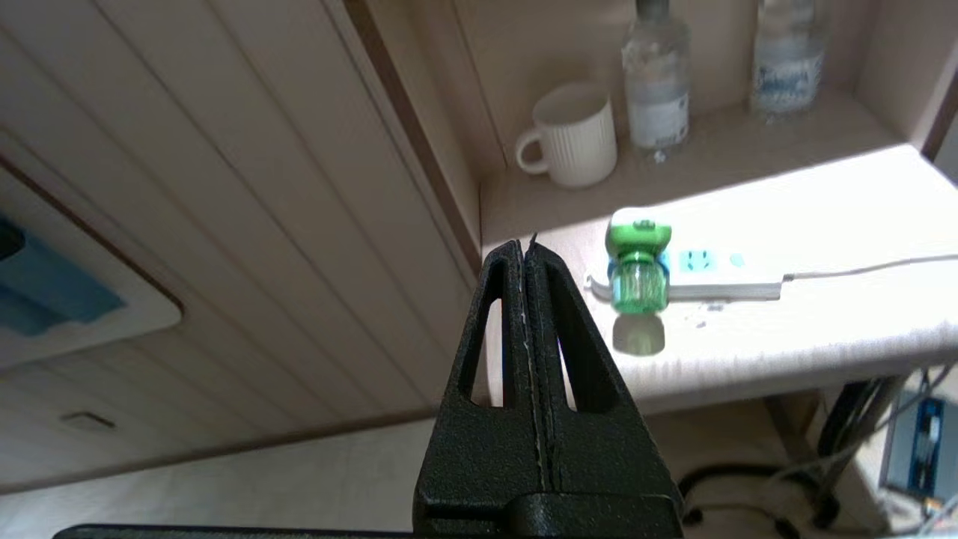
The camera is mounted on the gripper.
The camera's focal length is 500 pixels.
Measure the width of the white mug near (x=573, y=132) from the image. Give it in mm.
approx. 114 mm
